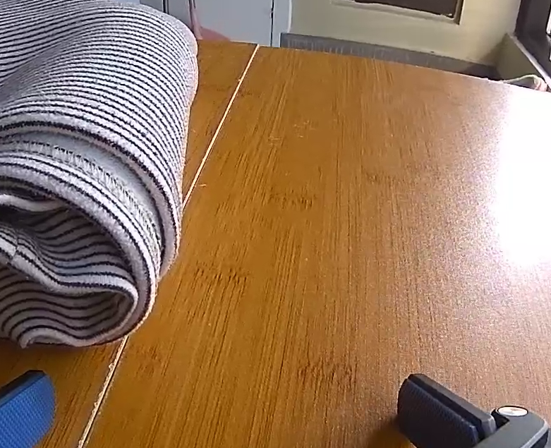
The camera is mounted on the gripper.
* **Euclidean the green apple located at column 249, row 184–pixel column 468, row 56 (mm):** not visible
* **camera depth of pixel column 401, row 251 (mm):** 215
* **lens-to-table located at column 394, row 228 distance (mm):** 227
